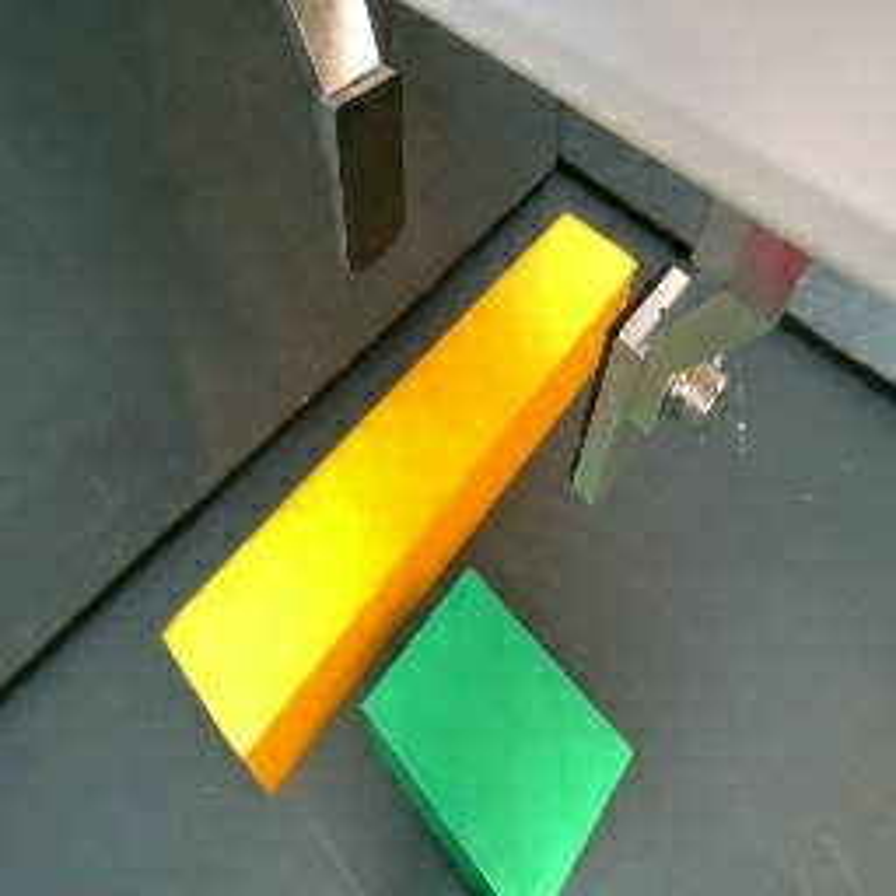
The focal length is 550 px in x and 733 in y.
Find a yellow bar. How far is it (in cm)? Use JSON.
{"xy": [295, 621], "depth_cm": 15.4}
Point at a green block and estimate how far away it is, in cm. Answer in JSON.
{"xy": [509, 764], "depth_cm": 14.4}
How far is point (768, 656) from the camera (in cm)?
19.1
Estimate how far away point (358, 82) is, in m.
0.140
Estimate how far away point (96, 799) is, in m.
0.165
